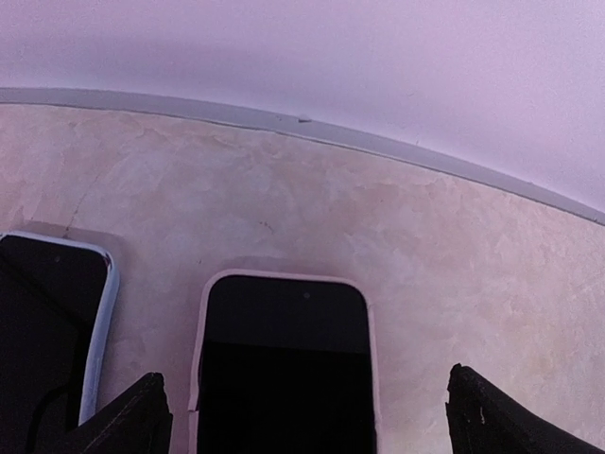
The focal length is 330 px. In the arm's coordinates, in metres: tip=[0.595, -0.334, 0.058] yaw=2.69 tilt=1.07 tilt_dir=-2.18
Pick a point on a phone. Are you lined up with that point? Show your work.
Phone: at (282, 383)
Where the gripper would land if lowered vertically: (287, 399)
Offset right in the image ≈ -0.002 m
Offset up in the image ≈ 0.006 m
Image right, in the arm's axes = (cos(yaw), sin(yaw)) = (cos(2.69), sin(2.69)) = (-0.900, 0.436)
Image up, in the arm's axes = (-sin(yaw), cos(yaw)) = (-0.436, -0.900)
Move = offset right × image right + offset up × image up = -0.002 × (-0.900, 0.436) + 0.006 × (-0.436, -0.900) = (-0.001, -0.006) m
Goal = tip + move = (0.595, -0.334) + (-0.001, -0.006) = (0.594, -0.340) m
Length of the move = √((-0.001)² + (-0.006)²) = 0.006 m
Lined up (within 0.02 m)? 0.006 < 0.02, so yes
